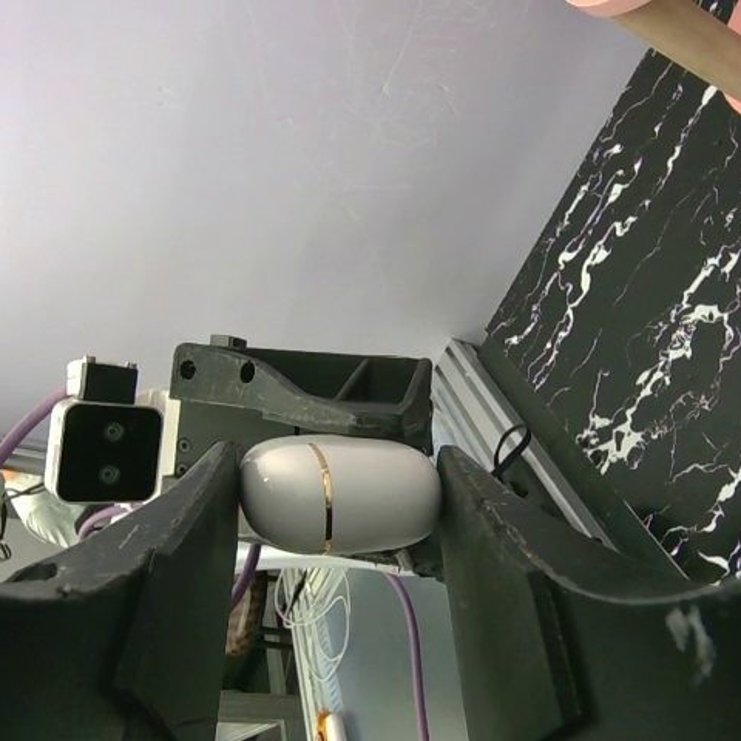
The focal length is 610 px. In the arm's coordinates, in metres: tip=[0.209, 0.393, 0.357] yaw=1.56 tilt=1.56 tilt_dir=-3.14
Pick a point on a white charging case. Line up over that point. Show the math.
White charging case: at (320, 493)
Where the gripper would land: right of the image
Gap right in the image ≈ 0.015 m (measured parallel to the ground, though from here the point appears left of the landing spot)
Gap up in the image ≈ -0.021 m
Image right, in the arm's axes = (cos(yaw), sin(yaw)) = (cos(1.56), sin(1.56)) = (0.011, 1.000)
Image up, in the arm's axes = (-sin(yaw), cos(yaw)) = (-1.000, 0.011)
Move = gap right × image right + gap up × image up = 0.015 × (0.011, 1.000) + (-0.021) × (-1.000, 0.011) = (0.021, 0.015) m
Goal = tip + move = (0.209, 0.393) + (0.021, 0.015) = (0.230, 0.408) m
Length of the move = √(0.021² + 0.015²) = 0.026 m
Lined up to begin with (within 0.02 m)? 0.026 ≥ 0.02, so no
